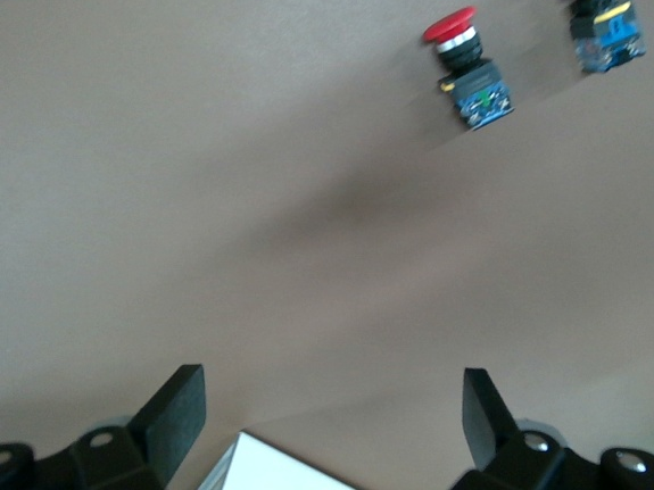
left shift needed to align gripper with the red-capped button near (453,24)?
No

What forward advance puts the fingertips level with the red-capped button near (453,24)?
Ignoring sideways offset, the red-capped button near (453,24) is ahead of the fingertips along the approach axis by 15.2 centimeters.

